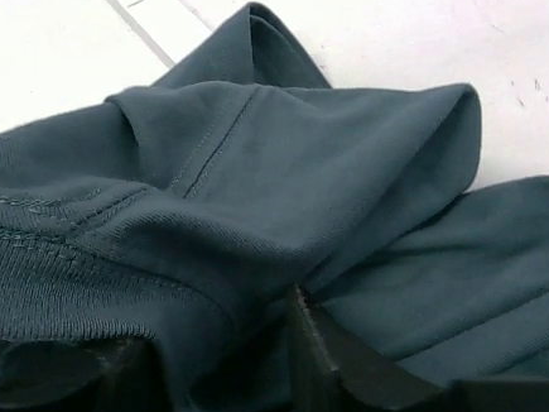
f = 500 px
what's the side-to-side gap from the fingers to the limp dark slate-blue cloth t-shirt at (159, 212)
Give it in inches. left 0.6
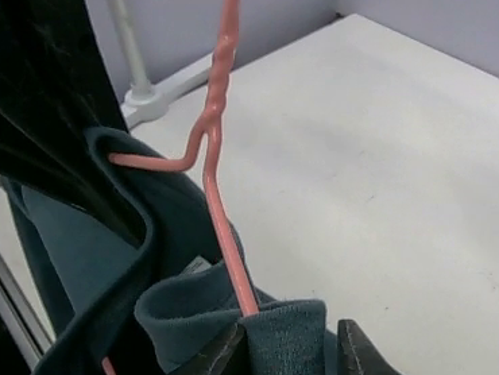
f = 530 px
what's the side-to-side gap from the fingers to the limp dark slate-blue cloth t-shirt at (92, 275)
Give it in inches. left 3.8
